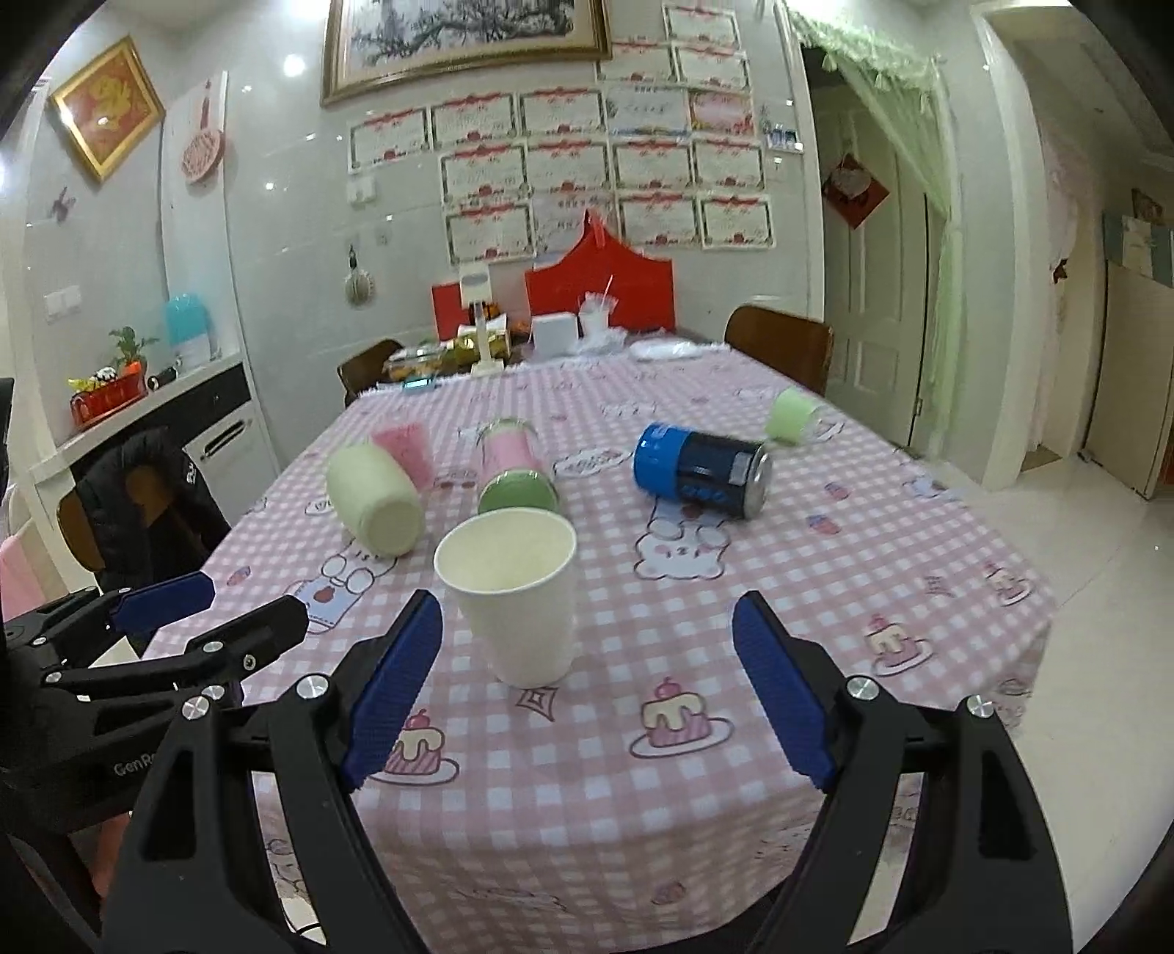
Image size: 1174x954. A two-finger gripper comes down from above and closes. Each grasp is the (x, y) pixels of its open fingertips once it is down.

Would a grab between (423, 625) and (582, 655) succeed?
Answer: No

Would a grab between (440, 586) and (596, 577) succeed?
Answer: Yes

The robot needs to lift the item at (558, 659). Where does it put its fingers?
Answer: [[433, 607], [594, 570]]

